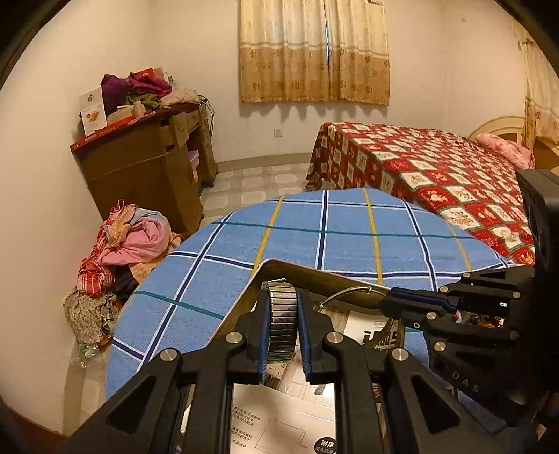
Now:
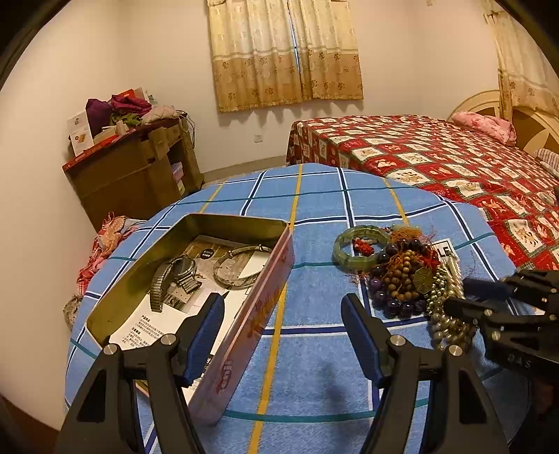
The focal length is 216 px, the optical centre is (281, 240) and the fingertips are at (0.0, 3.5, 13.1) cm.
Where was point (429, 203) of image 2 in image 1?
[489, 261]
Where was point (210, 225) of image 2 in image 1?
[306, 280]
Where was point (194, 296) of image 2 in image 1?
[289, 370]
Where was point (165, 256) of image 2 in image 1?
[244, 313]
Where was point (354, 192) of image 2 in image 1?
[428, 239]
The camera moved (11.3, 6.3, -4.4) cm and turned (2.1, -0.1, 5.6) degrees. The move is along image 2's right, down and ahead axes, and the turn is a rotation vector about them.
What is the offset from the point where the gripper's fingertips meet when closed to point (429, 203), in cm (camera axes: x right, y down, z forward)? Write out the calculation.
Match in image 1: (489, 261)
Lens distortion: too large to triangulate
Depth ≈ 26.1 cm
Right of the camera ≈ 21.8 cm
Down from the camera ≈ -5.5 cm
From the fingertips = (right, down, depth) - fingertips = (21.8, -5.5, 26.1) - (0.0, 3.5, 13.1) = (21.8, -9.0, 13.0) cm
Between the fingers? no
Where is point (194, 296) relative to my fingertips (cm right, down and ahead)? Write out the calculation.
Match in image 1: (289, 370)
Lens distortion: too large to triangulate
Depth ≈ 21.0 cm
Right of the camera ≈ -9.2 cm
Down from the camera ≈ 5.9 cm
From the fingertips = (right, down, depth) - fingertips = (-9.2, 5.9, 21.0) - (0.0, 3.5, 13.1) = (-9.2, 2.4, 7.9) cm
Between the fingers? no
